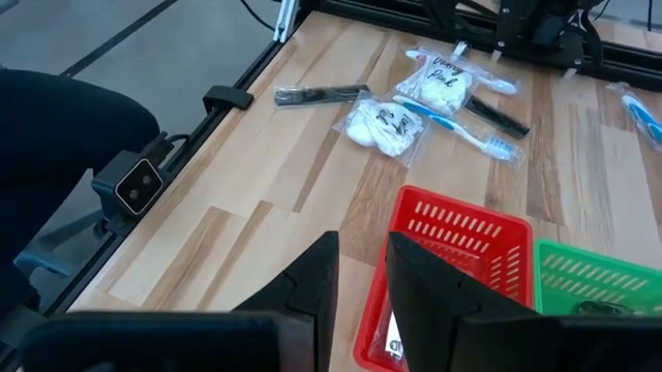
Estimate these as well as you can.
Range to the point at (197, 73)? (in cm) ~172.7 centimetres
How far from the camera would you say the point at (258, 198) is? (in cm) ~34.9 centimetres
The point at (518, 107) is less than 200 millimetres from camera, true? no
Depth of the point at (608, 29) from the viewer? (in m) ~0.565 metres
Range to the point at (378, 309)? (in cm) ~26.8 centimetres
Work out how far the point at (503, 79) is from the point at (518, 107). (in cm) ~5.9 centimetres
